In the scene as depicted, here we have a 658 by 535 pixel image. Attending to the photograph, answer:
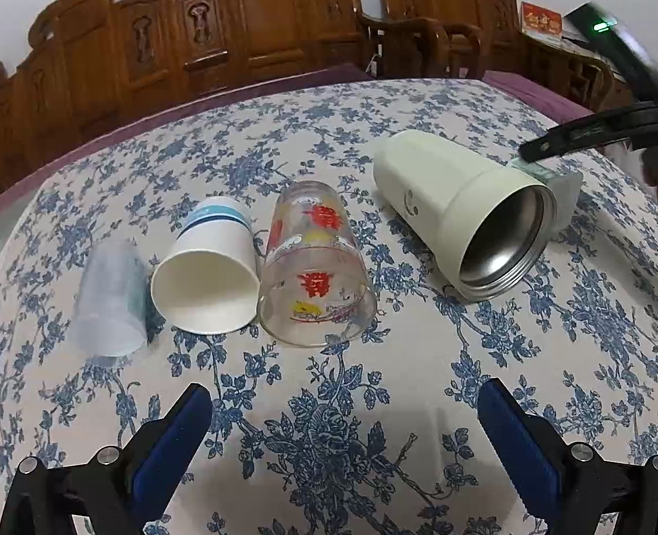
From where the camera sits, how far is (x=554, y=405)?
0.16 meters

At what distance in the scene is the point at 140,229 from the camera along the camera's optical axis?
1.002 feet

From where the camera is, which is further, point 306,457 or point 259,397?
point 259,397

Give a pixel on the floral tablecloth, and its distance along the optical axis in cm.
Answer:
(347, 463), 15.1 cm

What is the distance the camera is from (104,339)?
189 mm

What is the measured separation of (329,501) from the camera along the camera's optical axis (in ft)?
0.45

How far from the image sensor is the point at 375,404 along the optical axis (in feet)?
0.57

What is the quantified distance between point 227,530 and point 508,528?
14.9 cm

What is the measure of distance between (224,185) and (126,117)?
1.04 m

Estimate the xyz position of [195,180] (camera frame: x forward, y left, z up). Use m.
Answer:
(0.360, 0.159, 0.105)

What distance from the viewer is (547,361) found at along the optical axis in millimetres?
178

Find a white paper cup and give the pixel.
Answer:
(210,275)

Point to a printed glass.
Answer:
[317, 270]

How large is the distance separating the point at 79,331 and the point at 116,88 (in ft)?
3.98

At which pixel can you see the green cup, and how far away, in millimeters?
[556, 184], 229 millimeters

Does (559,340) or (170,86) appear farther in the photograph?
(170,86)

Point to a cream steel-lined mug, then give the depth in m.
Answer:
(460, 205), 0.176 m

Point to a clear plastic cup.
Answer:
(111,299)

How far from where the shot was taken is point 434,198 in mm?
196

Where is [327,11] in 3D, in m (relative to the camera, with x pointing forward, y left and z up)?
(0.971, 0.022, 0.974)

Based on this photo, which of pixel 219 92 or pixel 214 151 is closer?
pixel 214 151

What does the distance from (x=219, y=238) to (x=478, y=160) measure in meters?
0.17

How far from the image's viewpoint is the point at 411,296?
8.79 inches
